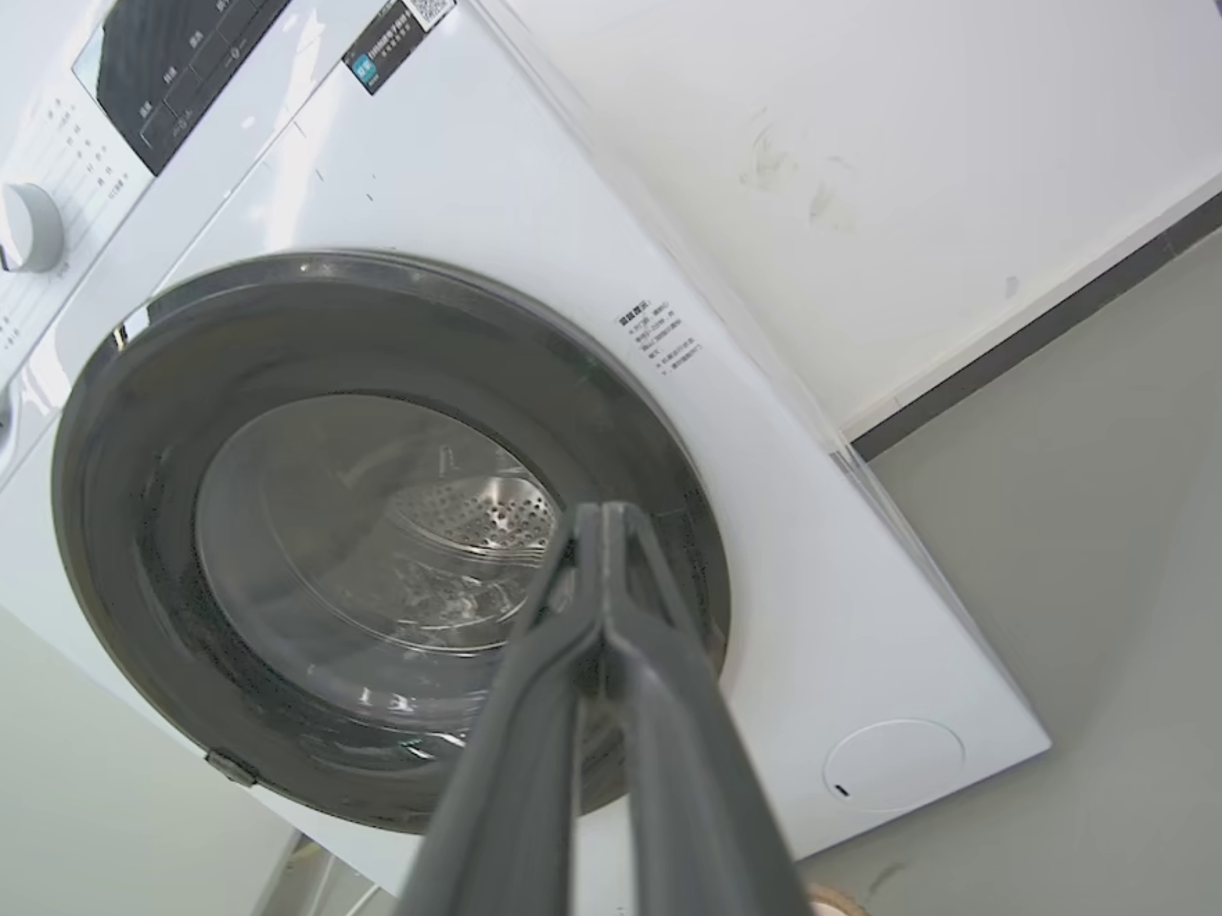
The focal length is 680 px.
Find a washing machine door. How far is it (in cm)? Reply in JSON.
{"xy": [137, 577], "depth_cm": 51.2}
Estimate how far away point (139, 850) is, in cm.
115.6
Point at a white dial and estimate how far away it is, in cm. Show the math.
Position in the image: (27, 227)
Endpoints: (28, 183), (28, 272)
Apparent span = 272 - 183 = 89 px
True span ~ 5.4 cm
Distance = focal length * true span / apparent span = 680 * 5.4 / 89 = 41.3 cm
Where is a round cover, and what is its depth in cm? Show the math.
Position in the image: (894, 767)
Endpoints: (823, 769), (961, 764)
Apparent span = sqrt((961 - 823)**2 + (769 - 764)**2) = 138 px
True span ~ 11.5 cm
Distance = focal length * true span / apparent span = 680 * 11.5 / 138 = 56.7 cm
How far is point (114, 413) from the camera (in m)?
0.438
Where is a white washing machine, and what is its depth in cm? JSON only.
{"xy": [816, 550], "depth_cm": 48.0}
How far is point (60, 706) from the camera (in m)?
1.180
